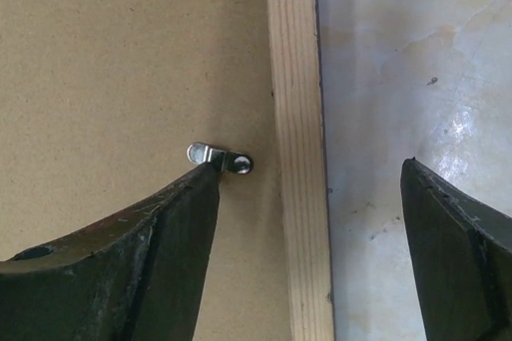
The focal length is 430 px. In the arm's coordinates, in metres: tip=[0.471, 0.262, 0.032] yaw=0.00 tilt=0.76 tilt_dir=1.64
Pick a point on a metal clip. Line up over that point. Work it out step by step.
Metal clip: at (234, 162)
Where the gripper would land: (309, 168)
Offset right in the image ~ -0.026 m
Offset up in the image ~ 0.002 m
Image right, in the arm's axes = (cos(yaw), sin(yaw)) = (cos(0.00), sin(0.00)) = (1.000, 0.000)
Image up, in the arm's axes = (-sin(yaw), cos(yaw)) = (0.000, 1.000)
Move = offset right * image right + offset up * image up = -0.026 * (1.000, 0.000) + 0.002 * (0.000, 1.000) = (-0.026, 0.002) m
Goal = tip + move = (0.471, 0.262) + (-0.026, 0.002) = (0.445, 0.264) m
Distance to move = sqrt((-0.026)**2 + 0.002**2) = 0.026 m
Lined up before moving (within 0.02 m)? 0.026 >= 0.02, so no
